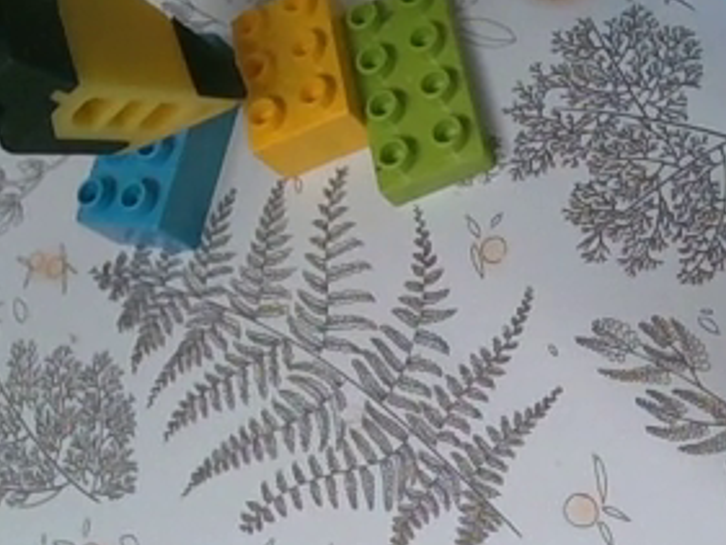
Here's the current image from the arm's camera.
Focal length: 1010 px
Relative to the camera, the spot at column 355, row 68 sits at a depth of 29.7cm.
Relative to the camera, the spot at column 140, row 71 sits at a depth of 25.4cm.
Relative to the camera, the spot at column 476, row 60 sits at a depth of 29.2cm.
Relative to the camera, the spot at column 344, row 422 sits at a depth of 27.2cm.
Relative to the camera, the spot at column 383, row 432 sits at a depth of 26.6cm.
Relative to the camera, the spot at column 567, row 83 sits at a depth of 27.5cm.
